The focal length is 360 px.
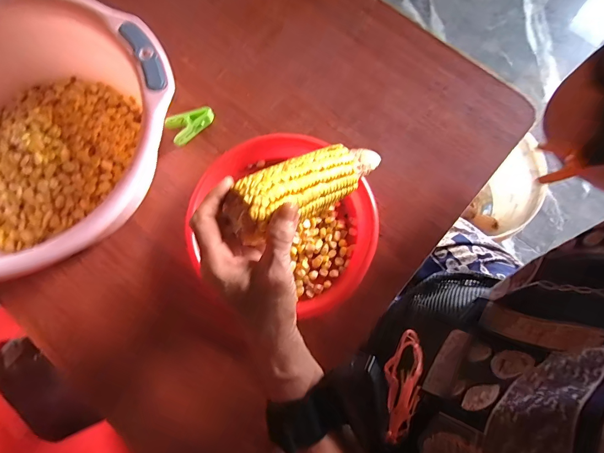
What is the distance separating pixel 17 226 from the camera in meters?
0.394

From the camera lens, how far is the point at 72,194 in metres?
0.391

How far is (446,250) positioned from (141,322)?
0.396 m

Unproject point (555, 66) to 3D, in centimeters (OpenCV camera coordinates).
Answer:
(85.1, -53.8, 119.4)

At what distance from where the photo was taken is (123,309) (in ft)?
1.282

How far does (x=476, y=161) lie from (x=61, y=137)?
478mm

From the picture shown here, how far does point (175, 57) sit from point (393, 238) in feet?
1.204

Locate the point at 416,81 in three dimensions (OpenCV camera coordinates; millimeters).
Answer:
(149, -189, 464)

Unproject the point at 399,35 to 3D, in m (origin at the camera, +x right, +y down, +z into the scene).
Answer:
(0.132, -0.258, 0.481)

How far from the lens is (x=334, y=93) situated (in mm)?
464

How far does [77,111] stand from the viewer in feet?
1.378

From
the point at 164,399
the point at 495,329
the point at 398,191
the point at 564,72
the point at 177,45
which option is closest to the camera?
the point at 495,329

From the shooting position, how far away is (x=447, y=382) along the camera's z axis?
0.297m

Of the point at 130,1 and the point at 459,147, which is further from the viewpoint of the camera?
the point at 130,1

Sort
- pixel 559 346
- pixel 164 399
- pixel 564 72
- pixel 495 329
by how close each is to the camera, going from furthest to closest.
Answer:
pixel 564 72 > pixel 164 399 > pixel 495 329 > pixel 559 346

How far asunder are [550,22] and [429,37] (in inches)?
49.34

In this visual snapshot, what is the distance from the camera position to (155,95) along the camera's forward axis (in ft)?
1.125

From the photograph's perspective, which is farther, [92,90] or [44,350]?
[92,90]

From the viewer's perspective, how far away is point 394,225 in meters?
0.415

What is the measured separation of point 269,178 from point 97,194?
23.6 cm

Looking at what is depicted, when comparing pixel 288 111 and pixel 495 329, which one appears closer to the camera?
pixel 495 329

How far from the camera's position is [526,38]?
1.270 m

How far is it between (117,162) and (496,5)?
1493 mm
